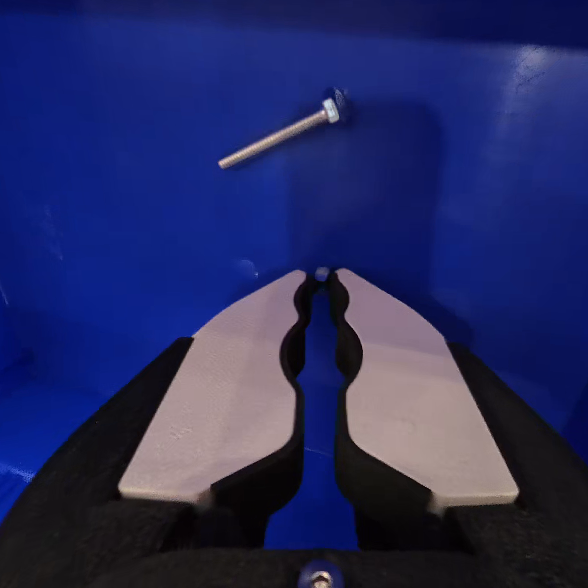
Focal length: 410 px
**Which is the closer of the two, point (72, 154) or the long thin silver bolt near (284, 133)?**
The long thin silver bolt near (284, 133) is the nearer one.

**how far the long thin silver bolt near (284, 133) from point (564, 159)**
That's roughly 80 mm.

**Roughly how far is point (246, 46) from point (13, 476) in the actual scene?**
That's roughly 201 mm.

